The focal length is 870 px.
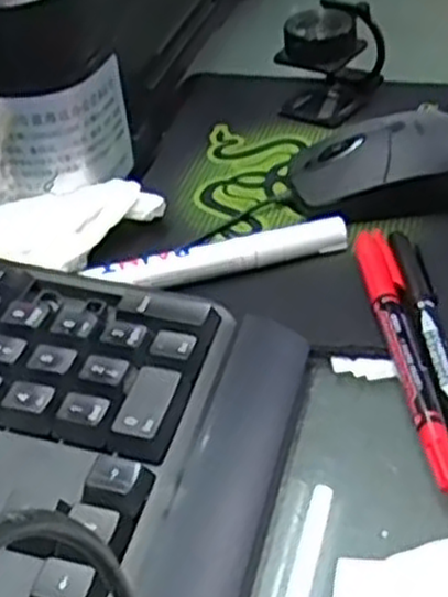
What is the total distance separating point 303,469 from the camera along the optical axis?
0.305 m

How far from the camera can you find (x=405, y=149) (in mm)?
404

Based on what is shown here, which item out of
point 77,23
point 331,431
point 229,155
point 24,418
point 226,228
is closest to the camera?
point 24,418

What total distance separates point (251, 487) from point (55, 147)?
0.626 ft

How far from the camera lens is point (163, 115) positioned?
50.3 cm

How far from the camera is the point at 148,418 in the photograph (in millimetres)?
287

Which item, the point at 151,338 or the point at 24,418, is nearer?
the point at 24,418

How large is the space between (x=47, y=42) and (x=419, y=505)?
0.785ft

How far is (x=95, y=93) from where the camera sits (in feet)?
1.321

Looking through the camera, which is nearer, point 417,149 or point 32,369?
point 32,369

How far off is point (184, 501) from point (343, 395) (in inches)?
3.46

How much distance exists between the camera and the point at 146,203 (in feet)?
1.335

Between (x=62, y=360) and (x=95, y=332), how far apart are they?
1.8cm

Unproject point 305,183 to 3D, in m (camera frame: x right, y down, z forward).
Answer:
(0.039, -0.055, 0.417)

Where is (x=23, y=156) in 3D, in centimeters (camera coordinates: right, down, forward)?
(-9.1, -6.4, 39.8)

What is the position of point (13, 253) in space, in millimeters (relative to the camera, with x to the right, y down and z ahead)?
(-97, -21, 405)

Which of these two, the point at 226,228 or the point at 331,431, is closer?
the point at 331,431

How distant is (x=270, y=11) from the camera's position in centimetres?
69.2

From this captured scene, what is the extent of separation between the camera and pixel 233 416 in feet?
1.001

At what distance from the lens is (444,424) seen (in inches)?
11.75

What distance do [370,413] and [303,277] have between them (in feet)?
0.288

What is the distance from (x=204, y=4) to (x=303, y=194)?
0.783 feet

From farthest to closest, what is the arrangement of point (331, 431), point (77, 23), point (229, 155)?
point (229, 155), point (77, 23), point (331, 431)
